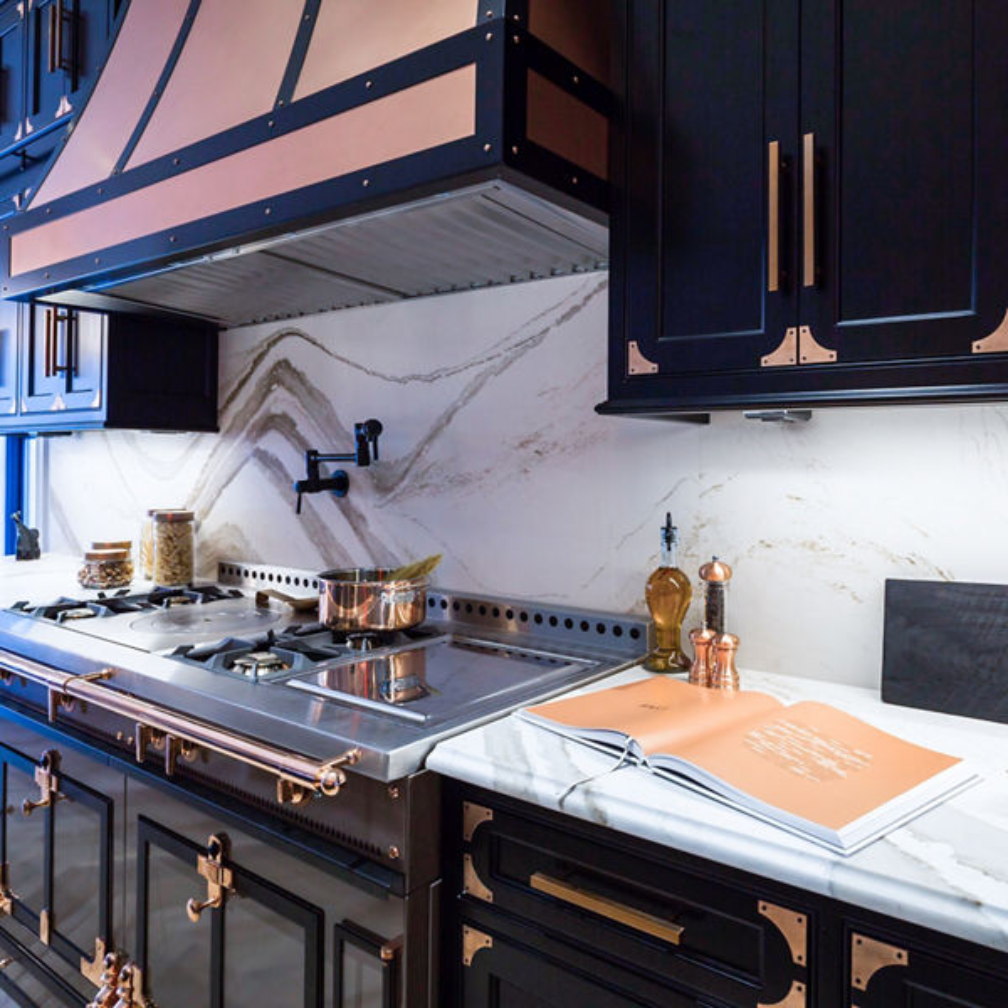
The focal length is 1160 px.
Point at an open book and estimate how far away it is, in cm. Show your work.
Position in the image: (765, 755)
Opposite edges: (523, 711), (966, 785)
Apparent size = √((966 − 523)² + (785 − 711)²) = 449 px
Actual size ≈ 59.9 cm
Distance = focal length × actual size / apparent size = 1160 × 59.9 / 449 = 154.8 cm
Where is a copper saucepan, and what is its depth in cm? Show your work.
Position in the image: (370, 600)
Opposite edges: (320, 597), (425, 603)
Apparent size = √((425 − 320)² + (603 − 597)²) = 105 px
Actual size ≈ 19.7 cm
Distance = focal length × actual size / apparent size = 1160 × 19.7 / 105 = 217.6 cm
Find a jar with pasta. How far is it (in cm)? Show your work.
Position in the image: (173, 548)
Opposite edges: (173, 587), (175, 511)
Apparent size = √((175 − 173)² + (587 − 511)²) = 76 px
Actual size ≈ 19.1 cm
Distance = focal length × actual size / apparent size = 1160 × 19.1 / 76 = 291.5 cm
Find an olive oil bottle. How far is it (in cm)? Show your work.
Position in the image: (667, 605)
Opposite edges: (667, 671), (669, 514)
Apparent size = √((669 − 667)² + (671 − 514)²) = 157 px
Actual size ≈ 27.1 cm
Distance = focal length × actual size / apparent size = 1160 × 27.1 / 157 = 200.2 cm
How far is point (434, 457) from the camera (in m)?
2.467
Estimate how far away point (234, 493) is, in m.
2.967
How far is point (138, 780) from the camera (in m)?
1.999
